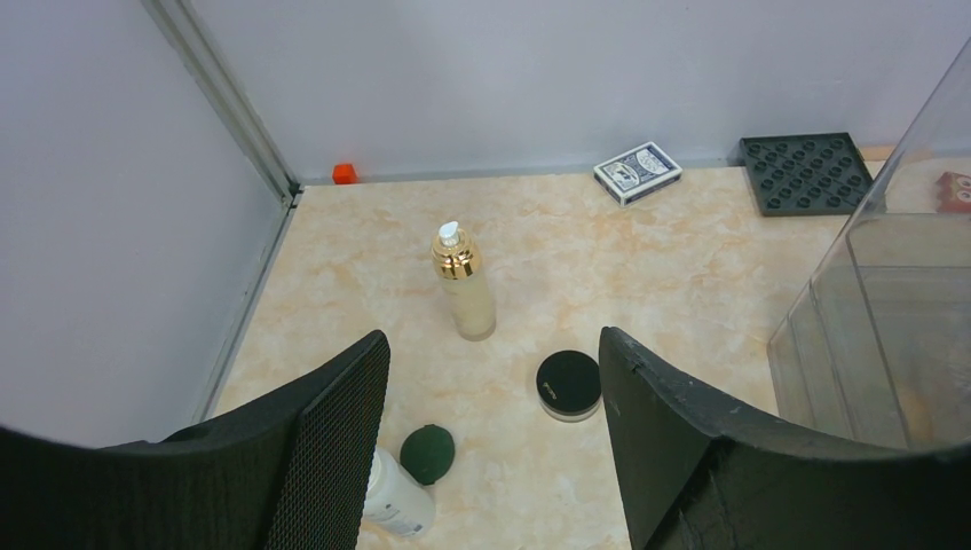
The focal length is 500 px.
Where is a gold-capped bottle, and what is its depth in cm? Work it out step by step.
Location: (456, 257)
Opposite edges: (443, 288), (484, 274)
Span in the image = sqrt((484 - 443)^2 + (288 - 274)^2) = 43 px
Physical span: about 3.9 cm
Depth = focal length * physical span / span in the image = 500 * 3.9 / 43 = 45.3 cm
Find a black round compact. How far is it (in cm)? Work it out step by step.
Location: (568, 375)
Opposite edges: (568, 351), (568, 421)
Span in the image = 421 - 351 = 70 px
Physical span: about 6.5 cm
Depth = focal length * physical span / span in the image = 500 * 6.5 / 70 = 46.4 cm
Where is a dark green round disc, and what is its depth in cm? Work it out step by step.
Location: (429, 446)
Opposite edges: (410, 434), (446, 471)
Span in the image = sqrt((446 - 410)^2 + (471 - 434)^2) = 52 px
Physical span: about 4.9 cm
Depth = focal length * physical span / span in the image = 500 * 4.9 / 52 = 47.1 cm
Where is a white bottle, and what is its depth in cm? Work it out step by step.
Location: (399, 504)
Opposite edges: (368, 521), (413, 478)
Span in the image = sqrt((413 - 368)^2 + (521 - 478)^2) = 62 px
Physical span: about 4.5 cm
Depth = focal length * physical span / span in the image = 500 * 4.5 / 62 = 36.3 cm
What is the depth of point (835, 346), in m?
0.352
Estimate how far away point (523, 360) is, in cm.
50.6
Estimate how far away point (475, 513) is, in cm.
42.6
